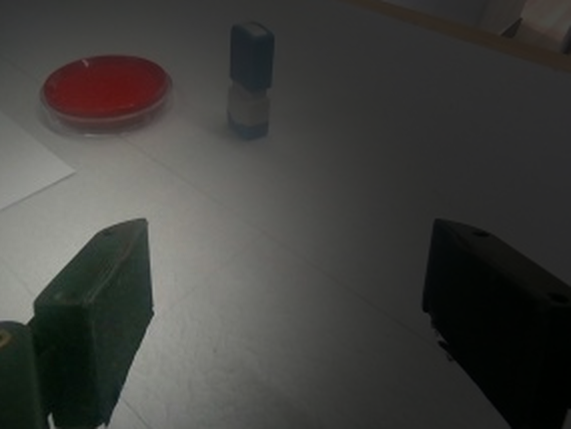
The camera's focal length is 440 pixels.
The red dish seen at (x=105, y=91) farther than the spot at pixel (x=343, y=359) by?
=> 102 mm
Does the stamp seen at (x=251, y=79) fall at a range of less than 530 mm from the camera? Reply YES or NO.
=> YES
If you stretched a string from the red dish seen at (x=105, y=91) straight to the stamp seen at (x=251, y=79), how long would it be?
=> 98 mm
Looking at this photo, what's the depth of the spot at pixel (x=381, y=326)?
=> 173 mm
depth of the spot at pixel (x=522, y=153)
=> 272 mm
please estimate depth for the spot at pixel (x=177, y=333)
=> 161 mm
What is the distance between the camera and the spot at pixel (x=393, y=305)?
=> 181 mm
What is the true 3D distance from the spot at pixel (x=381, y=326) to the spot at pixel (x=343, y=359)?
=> 23 mm
